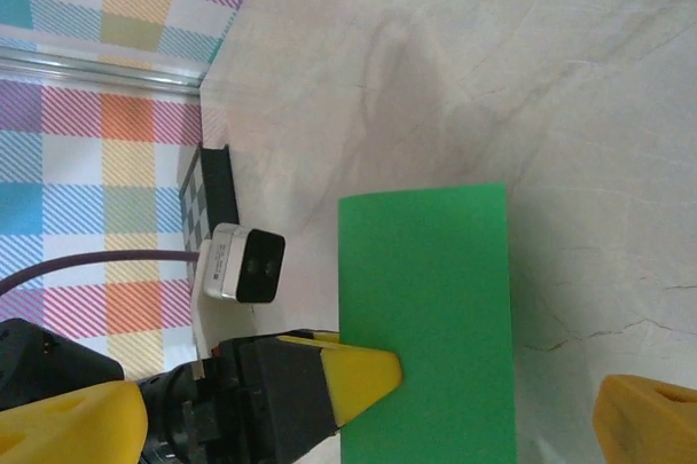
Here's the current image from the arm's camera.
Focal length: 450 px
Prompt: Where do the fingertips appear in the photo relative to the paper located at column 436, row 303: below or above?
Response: below

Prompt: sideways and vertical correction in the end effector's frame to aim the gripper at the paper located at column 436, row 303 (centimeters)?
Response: right: 3 centimeters, down: 5 centimeters

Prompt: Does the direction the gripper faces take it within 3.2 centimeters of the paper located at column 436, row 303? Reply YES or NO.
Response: NO

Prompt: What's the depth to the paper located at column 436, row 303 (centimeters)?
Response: 21 centimeters

